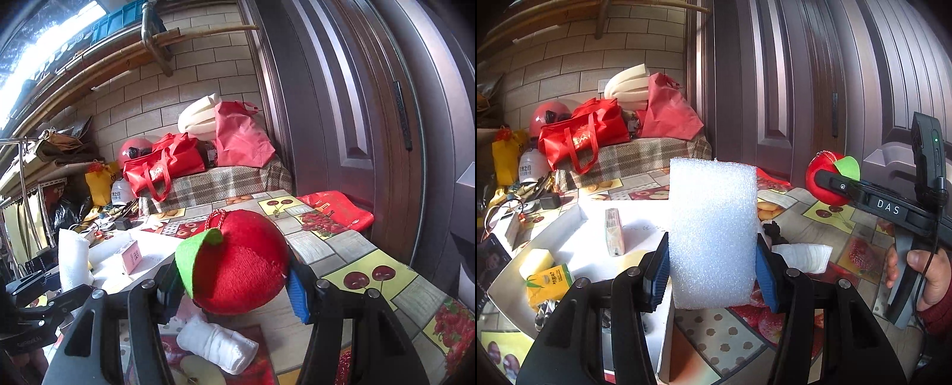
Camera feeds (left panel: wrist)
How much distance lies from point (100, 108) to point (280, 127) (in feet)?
4.258

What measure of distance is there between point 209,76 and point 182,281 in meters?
1.283

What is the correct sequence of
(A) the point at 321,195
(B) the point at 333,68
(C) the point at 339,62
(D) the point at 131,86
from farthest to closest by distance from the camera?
(D) the point at 131,86 → (A) the point at 321,195 → (B) the point at 333,68 → (C) the point at 339,62

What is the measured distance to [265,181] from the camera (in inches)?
31.02

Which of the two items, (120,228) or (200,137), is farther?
(200,137)

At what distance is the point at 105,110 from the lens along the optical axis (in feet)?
3.216

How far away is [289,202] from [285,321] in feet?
1.429

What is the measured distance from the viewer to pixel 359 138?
20.89 inches

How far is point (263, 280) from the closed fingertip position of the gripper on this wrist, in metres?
0.047

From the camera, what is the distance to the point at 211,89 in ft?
3.403

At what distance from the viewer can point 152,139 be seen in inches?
37.87

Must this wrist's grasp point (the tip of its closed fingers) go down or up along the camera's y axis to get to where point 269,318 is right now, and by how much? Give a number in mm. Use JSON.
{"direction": "down", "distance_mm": 106}

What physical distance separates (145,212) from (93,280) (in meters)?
0.604

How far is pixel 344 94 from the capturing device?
0.529 metres

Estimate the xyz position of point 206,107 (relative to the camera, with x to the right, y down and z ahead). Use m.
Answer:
(-0.138, -0.450, 0.797)

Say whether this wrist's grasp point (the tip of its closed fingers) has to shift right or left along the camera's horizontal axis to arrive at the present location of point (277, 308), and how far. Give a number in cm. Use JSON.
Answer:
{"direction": "right", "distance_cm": 5.3}

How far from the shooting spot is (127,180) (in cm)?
84.1

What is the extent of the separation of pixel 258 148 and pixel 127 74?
3.808 feet

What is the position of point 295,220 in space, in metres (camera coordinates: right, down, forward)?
(0.152, 0.049, 0.438)

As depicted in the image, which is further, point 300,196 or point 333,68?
point 300,196

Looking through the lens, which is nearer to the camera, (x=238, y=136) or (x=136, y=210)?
(x=238, y=136)

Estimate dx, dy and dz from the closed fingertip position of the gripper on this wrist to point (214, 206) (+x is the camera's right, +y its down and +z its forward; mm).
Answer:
(-79, -15, 548)

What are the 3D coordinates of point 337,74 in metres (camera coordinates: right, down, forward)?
(0.412, -0.507, 0.519)

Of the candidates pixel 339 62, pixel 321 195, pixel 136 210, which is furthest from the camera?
pixel 136 210

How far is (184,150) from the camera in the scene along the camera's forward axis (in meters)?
0.807

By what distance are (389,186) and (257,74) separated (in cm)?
94.6

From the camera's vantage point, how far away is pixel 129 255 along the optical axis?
0.316 meters
